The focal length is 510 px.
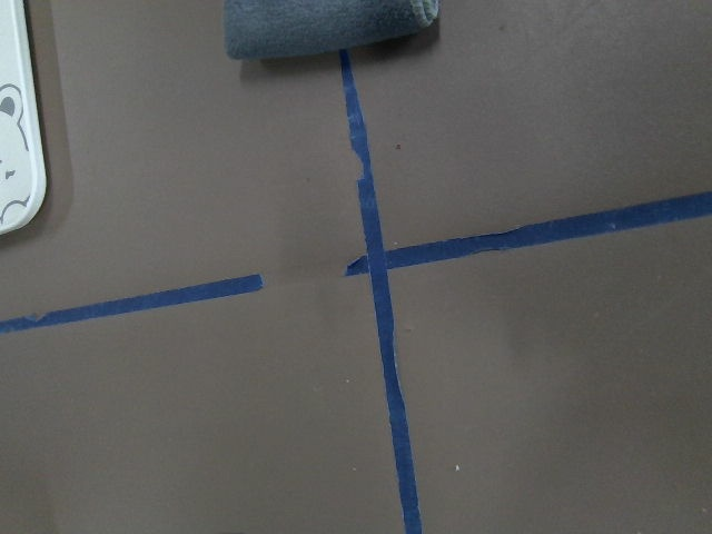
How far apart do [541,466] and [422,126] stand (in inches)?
6.97

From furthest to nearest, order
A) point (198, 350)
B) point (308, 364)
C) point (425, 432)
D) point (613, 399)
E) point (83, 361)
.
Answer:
point (83, 361) > point (198, 350) > point (308, 364) > point (425, 432) > point (613, 399)

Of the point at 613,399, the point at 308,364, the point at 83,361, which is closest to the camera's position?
the point at 613,399

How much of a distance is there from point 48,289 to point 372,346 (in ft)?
0.819

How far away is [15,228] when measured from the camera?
14.76 inches

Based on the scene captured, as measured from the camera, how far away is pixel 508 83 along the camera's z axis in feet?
0.819

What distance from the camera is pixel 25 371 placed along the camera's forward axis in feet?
1.241

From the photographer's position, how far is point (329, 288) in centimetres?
28.5

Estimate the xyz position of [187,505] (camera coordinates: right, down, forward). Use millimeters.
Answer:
(-106, 151, 322)

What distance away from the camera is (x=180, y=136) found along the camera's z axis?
325 mm

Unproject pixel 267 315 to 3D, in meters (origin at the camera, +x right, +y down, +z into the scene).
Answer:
(-0.052, 0.029, 0.300)

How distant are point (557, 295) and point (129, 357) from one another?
0.879ft

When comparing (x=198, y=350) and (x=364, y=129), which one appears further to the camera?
(x=198, y=350)

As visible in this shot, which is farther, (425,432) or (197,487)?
(197,487)

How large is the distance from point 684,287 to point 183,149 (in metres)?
0.283

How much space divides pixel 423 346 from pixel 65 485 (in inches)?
11.16

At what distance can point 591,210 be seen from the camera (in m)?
0.236

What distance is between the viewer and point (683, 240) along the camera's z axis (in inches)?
8.73

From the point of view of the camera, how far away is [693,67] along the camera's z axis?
0.724ft

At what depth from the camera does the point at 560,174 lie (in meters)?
0.241

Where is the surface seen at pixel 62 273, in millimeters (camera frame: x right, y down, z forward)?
(-208, 6, 363)

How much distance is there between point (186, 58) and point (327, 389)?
22.2 cm

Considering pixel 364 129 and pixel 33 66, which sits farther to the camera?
pixel 33 66
